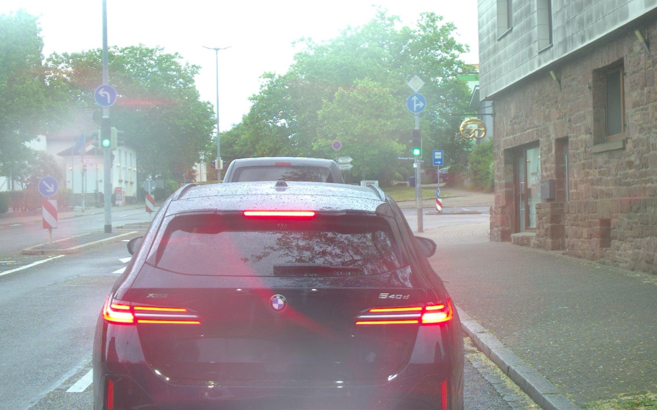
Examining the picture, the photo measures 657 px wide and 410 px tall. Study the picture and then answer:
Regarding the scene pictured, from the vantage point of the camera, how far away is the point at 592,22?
18.7m

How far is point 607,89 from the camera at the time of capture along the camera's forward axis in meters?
19.0

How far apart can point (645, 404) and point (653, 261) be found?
9.23 m

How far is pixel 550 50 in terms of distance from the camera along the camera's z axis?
21445mm

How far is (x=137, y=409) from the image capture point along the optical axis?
17.3 feet

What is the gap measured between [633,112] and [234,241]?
13.9m

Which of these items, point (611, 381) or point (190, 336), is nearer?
point (190, 336)

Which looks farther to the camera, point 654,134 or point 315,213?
point 654,134

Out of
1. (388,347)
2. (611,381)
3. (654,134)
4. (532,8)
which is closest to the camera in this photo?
(388,347)

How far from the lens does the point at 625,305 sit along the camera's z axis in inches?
526

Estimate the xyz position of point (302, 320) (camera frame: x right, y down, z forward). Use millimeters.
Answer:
(-115, 511, 5279)

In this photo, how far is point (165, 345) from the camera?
5350 mm

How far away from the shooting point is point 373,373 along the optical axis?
536 centimetres

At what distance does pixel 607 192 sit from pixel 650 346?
9.01 m

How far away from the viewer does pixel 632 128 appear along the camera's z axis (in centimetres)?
1817

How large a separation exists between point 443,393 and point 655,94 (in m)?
12.1

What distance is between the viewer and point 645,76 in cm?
1688

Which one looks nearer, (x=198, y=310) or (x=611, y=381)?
(x=198, y=310)

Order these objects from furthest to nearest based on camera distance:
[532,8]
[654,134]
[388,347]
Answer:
[532,8] → [654,134] → [388,347]

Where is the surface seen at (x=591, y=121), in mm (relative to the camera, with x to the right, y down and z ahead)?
(4402, -1382, 19789)

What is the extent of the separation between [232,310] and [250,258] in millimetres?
244

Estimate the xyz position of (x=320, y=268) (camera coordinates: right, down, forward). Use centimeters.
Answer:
(-3, 28, 532)

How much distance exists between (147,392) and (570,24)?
15922 millimetres
